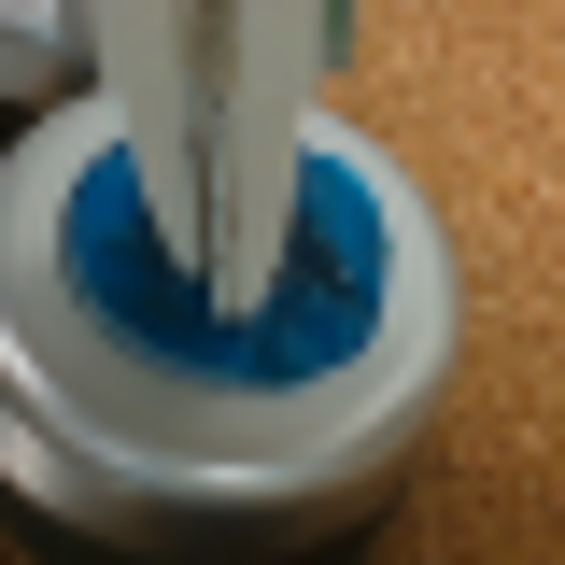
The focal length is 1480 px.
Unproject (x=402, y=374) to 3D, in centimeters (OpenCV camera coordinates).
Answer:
(1.5, 1.1, 18.7)

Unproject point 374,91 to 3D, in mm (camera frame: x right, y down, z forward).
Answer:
(17, -34, 266)

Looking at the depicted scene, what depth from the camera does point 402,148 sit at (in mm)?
259

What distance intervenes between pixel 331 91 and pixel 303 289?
0.289 ft

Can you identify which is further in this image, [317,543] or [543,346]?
[543,346]

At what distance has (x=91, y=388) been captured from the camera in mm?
184

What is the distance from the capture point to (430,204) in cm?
20.4

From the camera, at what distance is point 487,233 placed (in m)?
0.250

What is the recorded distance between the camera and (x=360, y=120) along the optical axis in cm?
26.2

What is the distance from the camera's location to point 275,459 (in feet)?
0.595

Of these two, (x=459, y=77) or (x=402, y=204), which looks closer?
(x=402, y=204)

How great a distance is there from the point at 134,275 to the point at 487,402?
71 millimetres

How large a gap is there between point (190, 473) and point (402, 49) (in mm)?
118

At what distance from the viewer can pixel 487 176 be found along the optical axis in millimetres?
257

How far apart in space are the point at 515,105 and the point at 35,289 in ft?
0.364

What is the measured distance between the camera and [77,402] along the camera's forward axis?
0.184m

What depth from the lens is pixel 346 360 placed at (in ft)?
0.608

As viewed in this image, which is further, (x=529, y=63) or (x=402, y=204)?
(x=529, y=63)

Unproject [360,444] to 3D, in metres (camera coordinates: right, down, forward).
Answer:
(0.010, 0.020, 0.184)

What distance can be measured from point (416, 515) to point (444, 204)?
0.193 feet

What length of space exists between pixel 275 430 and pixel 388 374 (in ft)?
0.053
